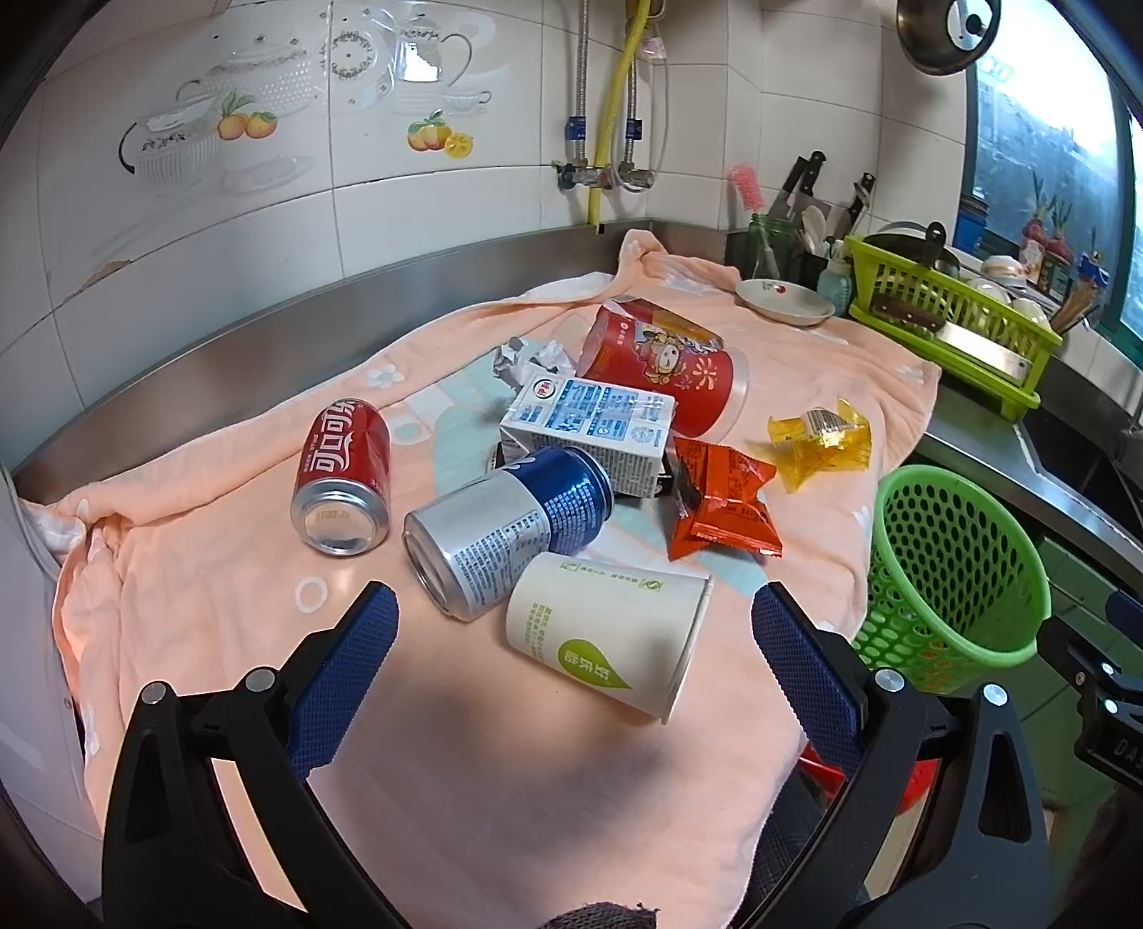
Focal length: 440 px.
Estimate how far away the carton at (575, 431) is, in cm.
28.7
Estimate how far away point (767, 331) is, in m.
0.59
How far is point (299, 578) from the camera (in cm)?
24.4
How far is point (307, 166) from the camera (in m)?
0.31
